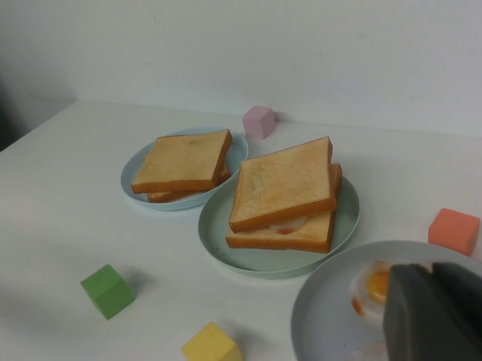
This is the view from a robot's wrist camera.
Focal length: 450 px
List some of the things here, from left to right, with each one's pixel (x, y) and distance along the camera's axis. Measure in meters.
- green cube: [108, 291]; 0.464 m
- toast slice: [162, 197]; 0.599 m
- toast slice: [193, 162]; 0.608 m
- green plate: [213, 222]; 0.549 m
- light blue plate: [238, 152]; 0.656 m
- pink cube: [259, 122]; 0.663 m
- fried egg: [288, 227]; 0.482 m
- toast slice: [294, 182]; 0.494 m
- toast slice: [316, 234]; 0.471 m
- fried egg: [368, 289]; 0.418 m
- orange cube: [455, 230]; 0.417 m

